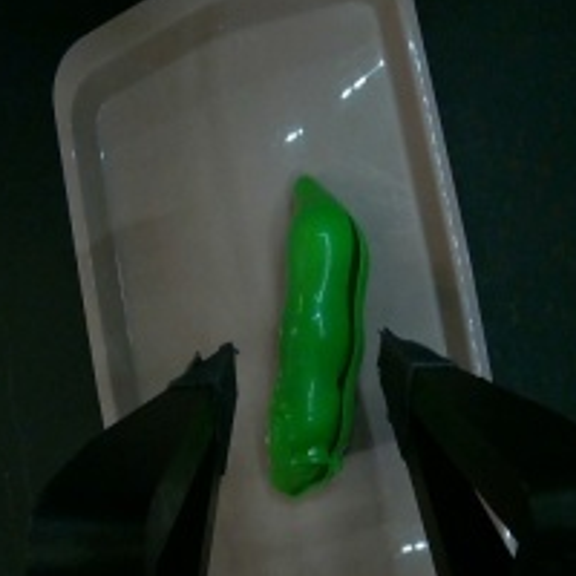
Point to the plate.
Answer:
(133,116)

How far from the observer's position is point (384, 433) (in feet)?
0.530

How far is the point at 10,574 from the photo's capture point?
0.175 meters

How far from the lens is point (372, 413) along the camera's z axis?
0.162m

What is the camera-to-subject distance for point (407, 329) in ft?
0.536
